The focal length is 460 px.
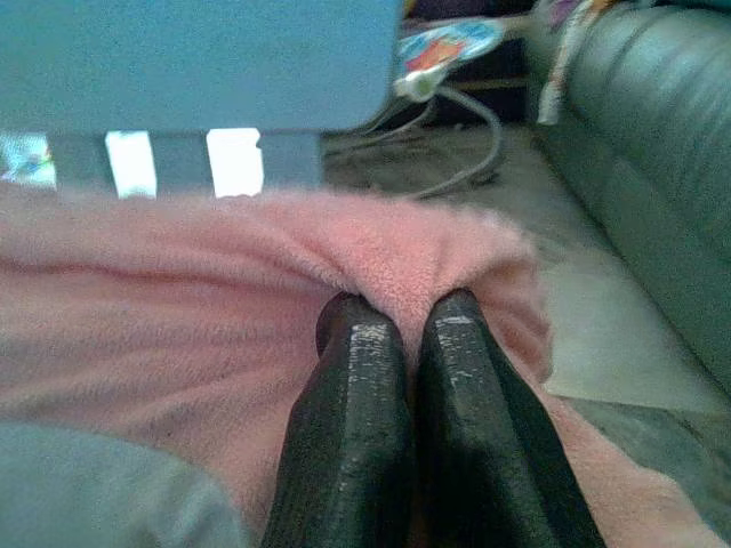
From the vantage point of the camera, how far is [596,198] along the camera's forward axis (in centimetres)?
90.1

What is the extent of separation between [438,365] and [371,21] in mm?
265

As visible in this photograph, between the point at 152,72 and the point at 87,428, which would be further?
the point at 152,72

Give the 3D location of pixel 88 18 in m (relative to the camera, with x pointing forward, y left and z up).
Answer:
(0.286, 0.175, 0.156)

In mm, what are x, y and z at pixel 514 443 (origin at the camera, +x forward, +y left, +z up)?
(57, -18, -21)

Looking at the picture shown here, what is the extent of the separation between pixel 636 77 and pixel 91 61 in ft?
2.397

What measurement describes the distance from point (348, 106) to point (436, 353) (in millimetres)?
263

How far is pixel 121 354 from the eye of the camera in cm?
10.2

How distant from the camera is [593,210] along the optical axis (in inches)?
36.80

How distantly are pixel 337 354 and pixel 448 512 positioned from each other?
0.084 ft

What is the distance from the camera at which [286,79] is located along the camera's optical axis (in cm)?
29.2

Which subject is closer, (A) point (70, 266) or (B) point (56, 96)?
(A) point (70, 266)

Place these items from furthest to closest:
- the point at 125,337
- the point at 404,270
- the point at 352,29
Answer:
the point at 352,29, the point at 125,337, the point at 404,270

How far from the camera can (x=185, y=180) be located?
348 mm

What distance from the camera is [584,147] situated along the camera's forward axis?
909 millimetres

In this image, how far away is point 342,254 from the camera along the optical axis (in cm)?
8.8

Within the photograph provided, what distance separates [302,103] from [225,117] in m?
0.053

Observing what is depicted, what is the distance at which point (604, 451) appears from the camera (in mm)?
95

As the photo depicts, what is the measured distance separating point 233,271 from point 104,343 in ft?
0.107

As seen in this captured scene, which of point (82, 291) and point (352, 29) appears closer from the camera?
point (82, 291)

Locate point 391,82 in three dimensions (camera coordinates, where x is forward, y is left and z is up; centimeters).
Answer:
(30.2, -1.3, 12.2)

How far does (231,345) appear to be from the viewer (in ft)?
0.333

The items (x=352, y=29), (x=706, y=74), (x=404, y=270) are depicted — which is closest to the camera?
(x=404, y=270)
